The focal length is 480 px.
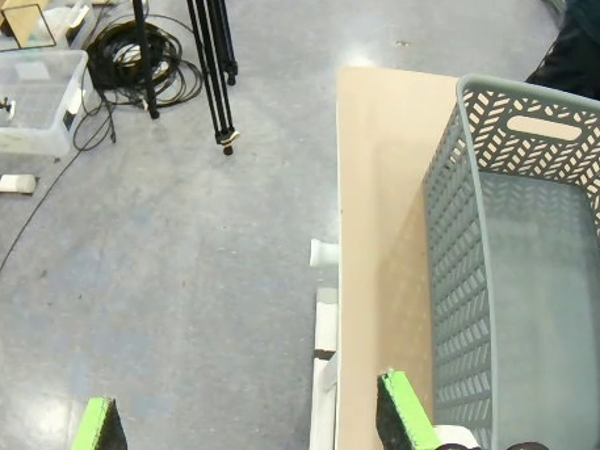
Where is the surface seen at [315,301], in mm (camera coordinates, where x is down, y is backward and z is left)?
(209, -1298, -45)

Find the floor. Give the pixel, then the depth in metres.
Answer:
(166, 261), 1.309 metres

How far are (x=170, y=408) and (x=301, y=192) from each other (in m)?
0.73

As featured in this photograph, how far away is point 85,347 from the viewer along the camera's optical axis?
1184mm

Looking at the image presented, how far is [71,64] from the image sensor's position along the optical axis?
4.878 ft

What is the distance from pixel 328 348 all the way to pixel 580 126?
0.90 metres

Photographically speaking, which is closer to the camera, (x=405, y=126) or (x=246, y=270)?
(x=405, y=126)

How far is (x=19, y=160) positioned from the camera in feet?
4.69

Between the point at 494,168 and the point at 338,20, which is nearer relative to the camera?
the point at 494,168

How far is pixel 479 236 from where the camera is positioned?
303 millimetres

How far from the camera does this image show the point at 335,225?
4.593 feet

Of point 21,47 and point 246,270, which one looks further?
point 21,47

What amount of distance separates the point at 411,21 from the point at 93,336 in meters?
1.67

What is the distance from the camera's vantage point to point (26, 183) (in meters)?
1.36

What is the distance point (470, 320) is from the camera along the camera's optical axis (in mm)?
314

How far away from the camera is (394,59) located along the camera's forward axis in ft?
5.62

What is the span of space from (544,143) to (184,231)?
1.10 m

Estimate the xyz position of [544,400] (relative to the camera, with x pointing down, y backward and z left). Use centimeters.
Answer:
(15.3, -36.8, -22.3)
